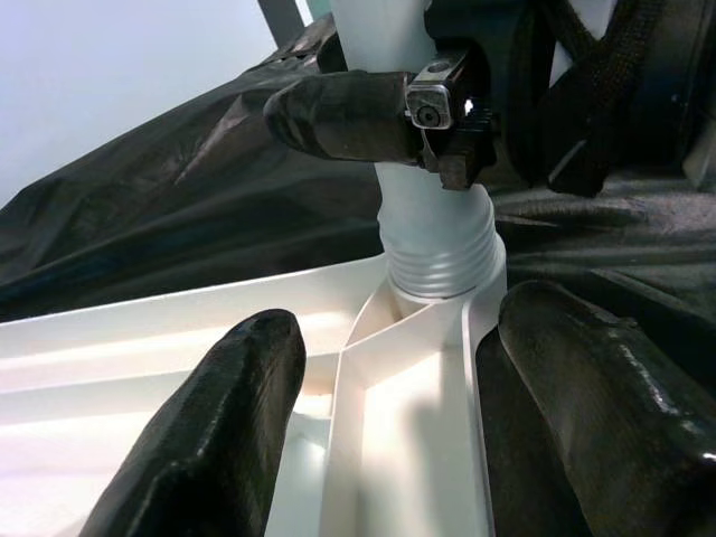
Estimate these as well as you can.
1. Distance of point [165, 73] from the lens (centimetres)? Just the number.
52.7
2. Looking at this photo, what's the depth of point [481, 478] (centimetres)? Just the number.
14.2
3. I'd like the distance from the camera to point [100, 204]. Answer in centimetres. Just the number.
35.7
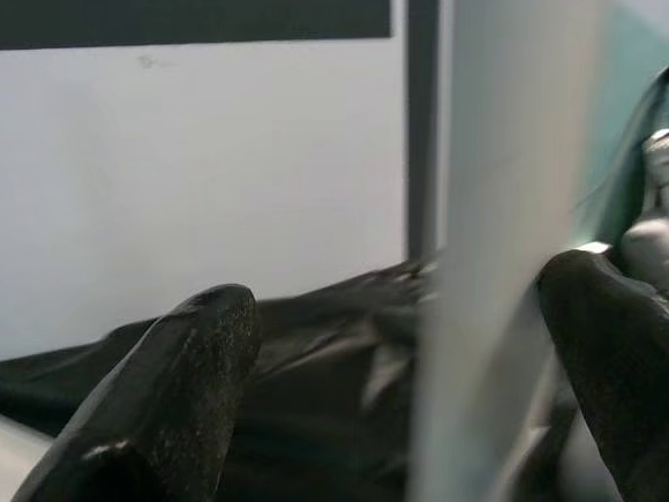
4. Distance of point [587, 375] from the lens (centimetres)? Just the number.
7.9
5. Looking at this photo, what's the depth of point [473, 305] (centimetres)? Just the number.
9.8
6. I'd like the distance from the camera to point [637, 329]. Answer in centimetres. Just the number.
6.9
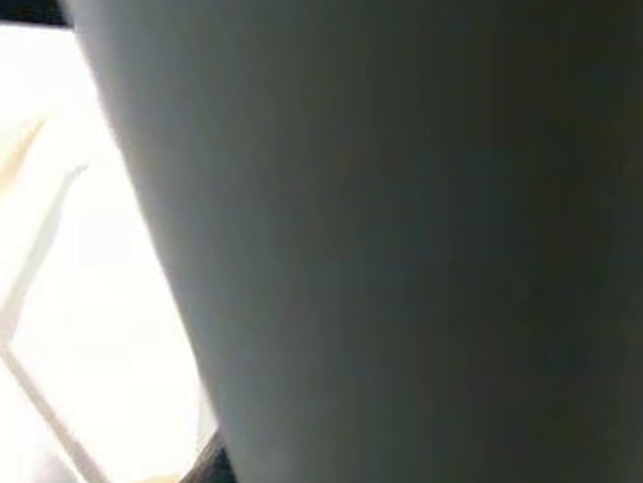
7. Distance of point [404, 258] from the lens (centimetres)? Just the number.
4.8
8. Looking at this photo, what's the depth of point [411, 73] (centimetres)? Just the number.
4.2
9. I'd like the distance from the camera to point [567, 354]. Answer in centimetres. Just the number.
4.8
